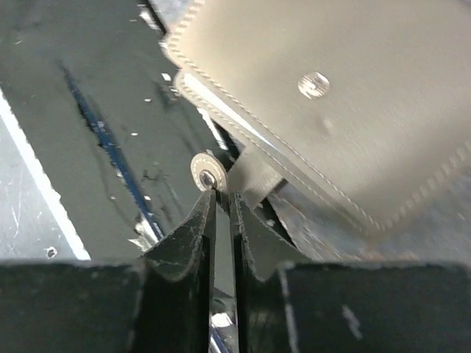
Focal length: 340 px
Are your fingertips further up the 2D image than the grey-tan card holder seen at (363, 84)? No.
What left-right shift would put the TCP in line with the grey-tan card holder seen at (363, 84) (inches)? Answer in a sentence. The TCP must translate sideways to align with the grey-tan card holder seen at (363, 84), by 2.0in to the right.
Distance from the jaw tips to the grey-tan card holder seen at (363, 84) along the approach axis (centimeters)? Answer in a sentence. In the gripper's forward direction, the gap from the tips to the grey-tan card holder seen at (363, 84) measures 1.5cm.
